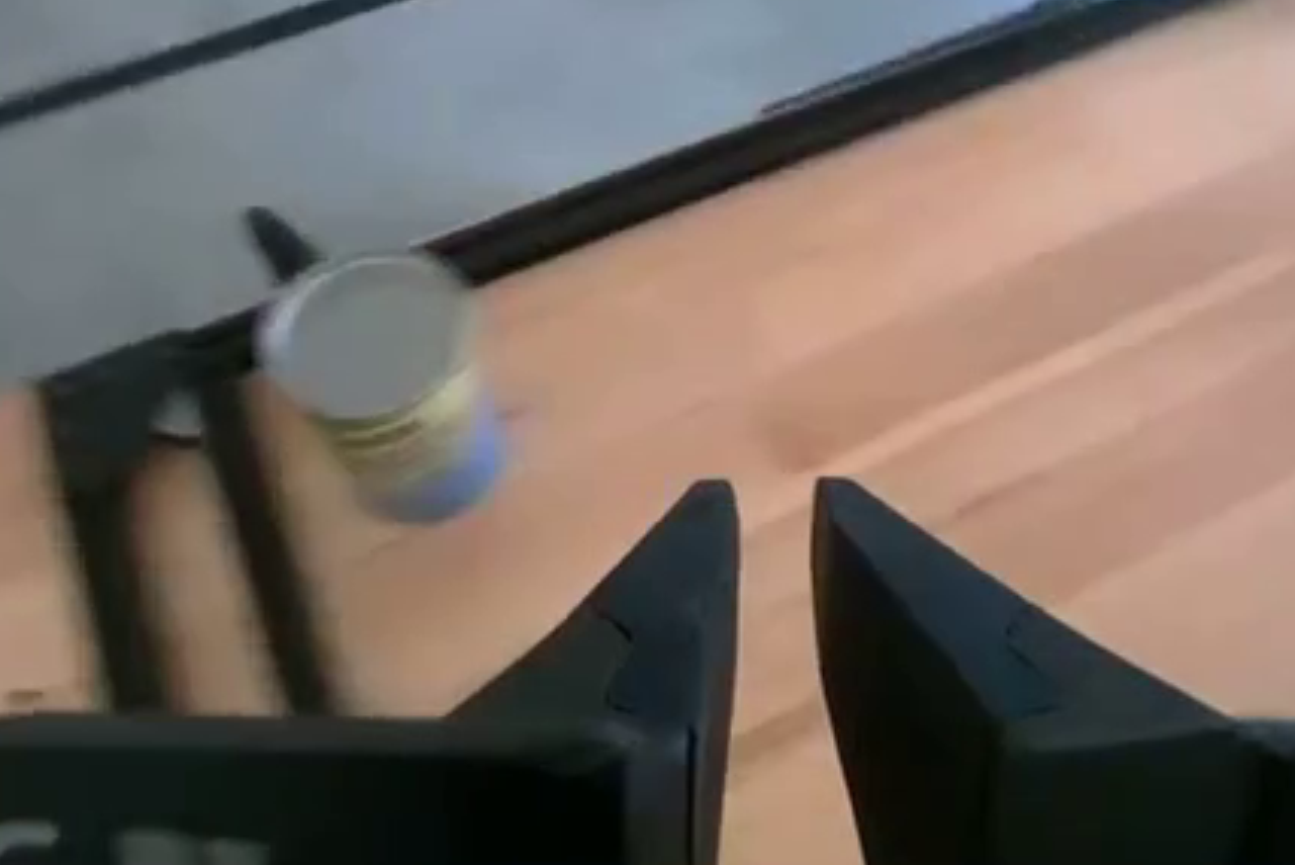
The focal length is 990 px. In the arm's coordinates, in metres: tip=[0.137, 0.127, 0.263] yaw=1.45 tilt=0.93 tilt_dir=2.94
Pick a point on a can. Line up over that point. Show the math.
Can: pixel (371, 323)
Where the gripper would land: (626, 839)
Gap right in the image ~ -0.094 m
Gap up in the image ~ 0.146 m
Image right, in the arm's axes = (cos(yaw), sin(yaw)) = (cos(1.45), sin(1.45)) = (0.121, 0.993)
Image up, in the arm's axes = (-sin(yaw), cos(yaw)) = (-0.993, 0.121)
Move = gap right * image right + gap up * image up = -0.094 * (0.121, 0.993) + 0.146 * (-0.993, 0.121) = (-0.156, -0.076) m
New position = tip + move = (0.137, 0.127) + (-0.156, -0.076) = (-0.019, 0.051) m
Length of the move = sqrt((-0.156)**2 + (-0.076)**2) = 0.174 m
Lined up to begin with (within 0.02 m)? 0.174 >= 0.02, so no
